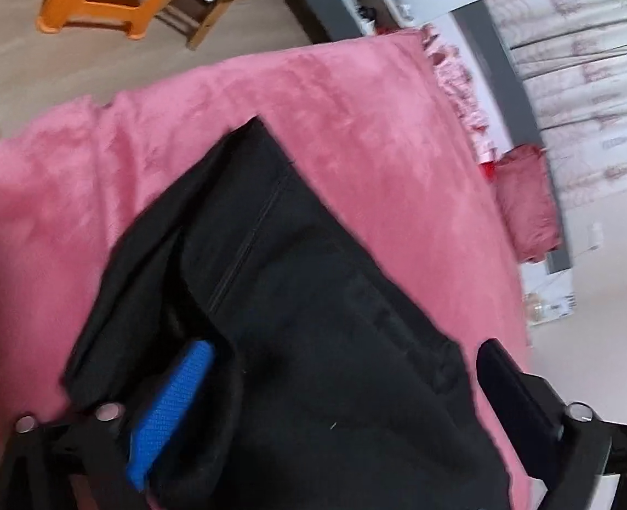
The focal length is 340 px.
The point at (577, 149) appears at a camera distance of 1558 millimeters.
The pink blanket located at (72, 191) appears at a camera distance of 134 millimeters.
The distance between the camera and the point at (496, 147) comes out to 1741 millimeters.
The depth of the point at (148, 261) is 152 millimeters.
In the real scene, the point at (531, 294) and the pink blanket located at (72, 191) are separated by 2800 millimeters, point to point.
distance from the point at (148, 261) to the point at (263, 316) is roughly 73 millimeters
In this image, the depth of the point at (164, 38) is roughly 763 millimeters.
